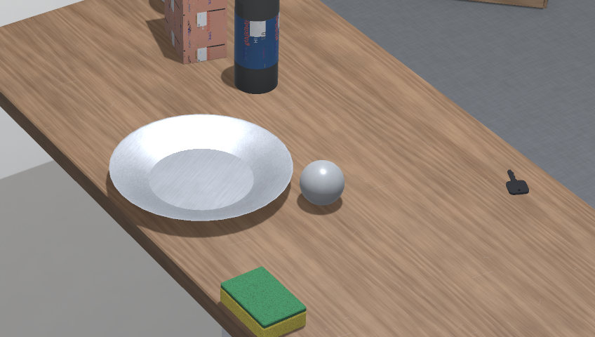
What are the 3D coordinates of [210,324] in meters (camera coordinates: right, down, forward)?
(-0.154, 0.275, 3.658)

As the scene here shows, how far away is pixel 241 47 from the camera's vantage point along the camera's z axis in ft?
9.121

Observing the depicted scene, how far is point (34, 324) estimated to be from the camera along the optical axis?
3.406 meters

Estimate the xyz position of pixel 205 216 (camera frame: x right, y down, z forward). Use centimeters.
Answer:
(-11.3, 5.9, 256.1)

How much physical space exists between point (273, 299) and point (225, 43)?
566mm

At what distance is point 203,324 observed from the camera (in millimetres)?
3648

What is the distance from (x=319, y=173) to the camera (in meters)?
2.577

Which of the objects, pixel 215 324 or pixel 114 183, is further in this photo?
pixel 215 324

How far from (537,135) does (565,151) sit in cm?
7.6

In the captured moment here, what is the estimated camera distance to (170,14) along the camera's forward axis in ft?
9.495

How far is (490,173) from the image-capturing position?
8.785 ft

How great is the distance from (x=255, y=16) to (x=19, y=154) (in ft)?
2.031

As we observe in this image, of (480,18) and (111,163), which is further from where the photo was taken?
(480,18)

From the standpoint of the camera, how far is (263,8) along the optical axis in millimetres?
2737

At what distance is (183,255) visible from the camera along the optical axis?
99.34 inches

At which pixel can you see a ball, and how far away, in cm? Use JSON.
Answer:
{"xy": [322, 182], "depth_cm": 257.5}

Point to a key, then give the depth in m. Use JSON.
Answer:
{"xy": [516, 185], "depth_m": 2.651}

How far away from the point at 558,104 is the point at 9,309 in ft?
5.242

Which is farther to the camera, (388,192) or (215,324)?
(215,324)
